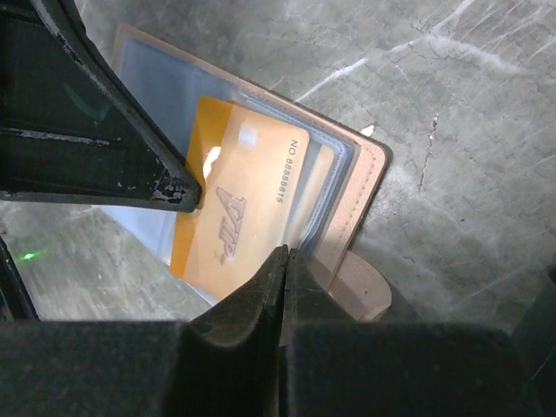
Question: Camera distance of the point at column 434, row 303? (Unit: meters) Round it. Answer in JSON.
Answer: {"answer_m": 0.13}

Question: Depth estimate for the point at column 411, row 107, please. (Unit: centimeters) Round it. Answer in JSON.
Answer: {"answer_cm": 13}

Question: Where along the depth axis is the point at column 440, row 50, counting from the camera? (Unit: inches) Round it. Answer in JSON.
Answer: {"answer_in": 5}

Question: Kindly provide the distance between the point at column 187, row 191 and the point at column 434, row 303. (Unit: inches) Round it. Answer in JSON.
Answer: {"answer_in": 4}

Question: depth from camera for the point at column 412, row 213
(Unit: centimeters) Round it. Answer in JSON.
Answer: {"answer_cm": 13}

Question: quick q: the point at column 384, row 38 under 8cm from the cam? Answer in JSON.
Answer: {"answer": false}

